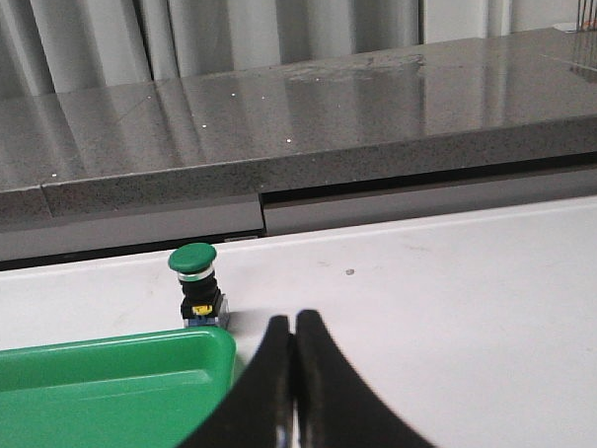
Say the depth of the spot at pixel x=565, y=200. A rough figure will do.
Around 56 cm
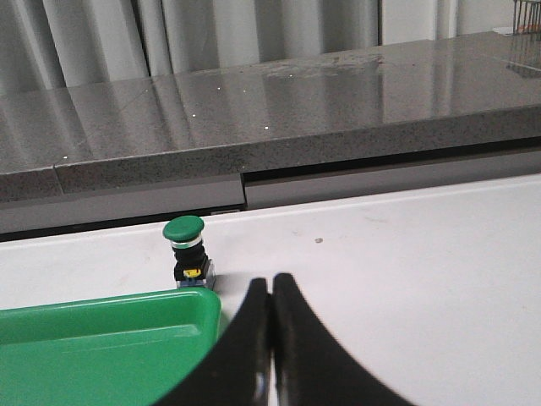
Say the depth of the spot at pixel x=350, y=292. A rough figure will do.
Around 39 cm
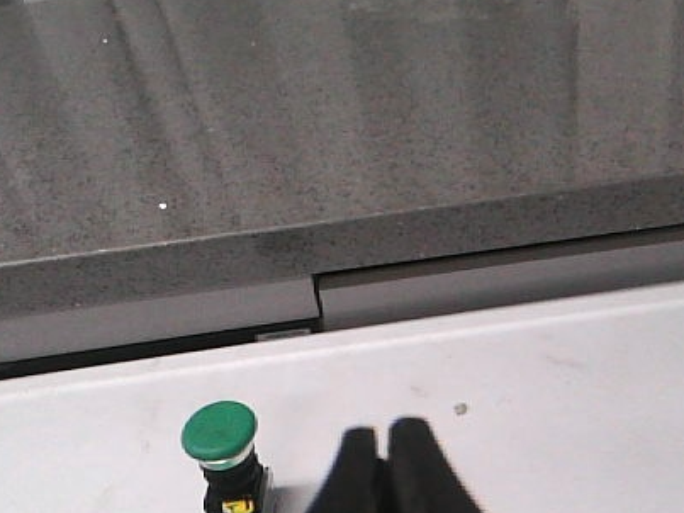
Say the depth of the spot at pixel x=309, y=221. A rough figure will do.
Around 54 cm
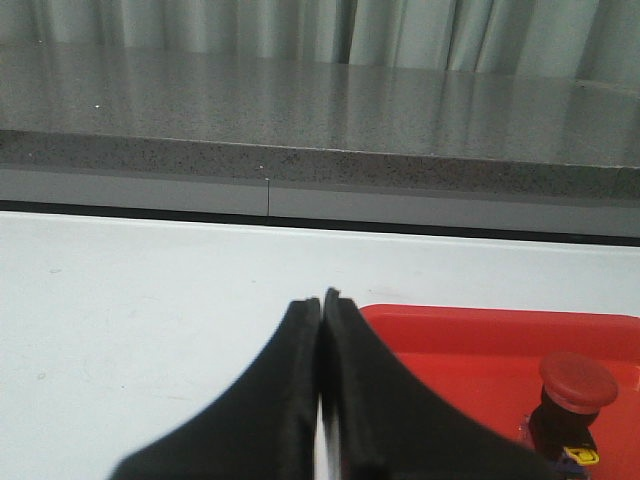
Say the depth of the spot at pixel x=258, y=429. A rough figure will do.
Around 7 cm
